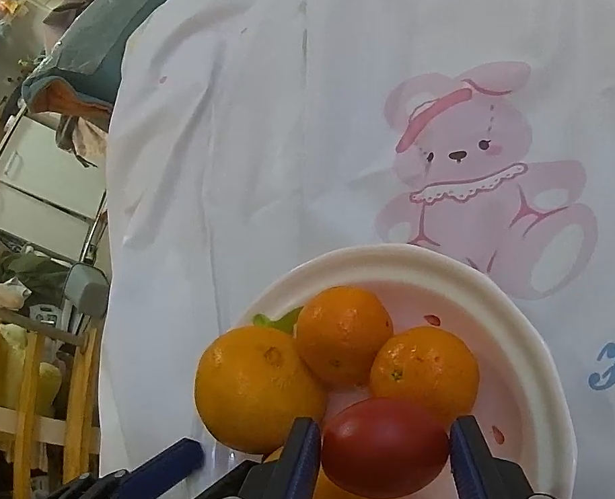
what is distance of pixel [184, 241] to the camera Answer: About 31.5 cm
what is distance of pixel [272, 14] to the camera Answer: About 41.4 cm
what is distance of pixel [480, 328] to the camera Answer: About 14.7 cm
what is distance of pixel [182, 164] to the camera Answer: About 36.6 cm
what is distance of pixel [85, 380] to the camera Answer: About 128.0 cm
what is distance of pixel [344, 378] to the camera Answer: About 17.0 cm
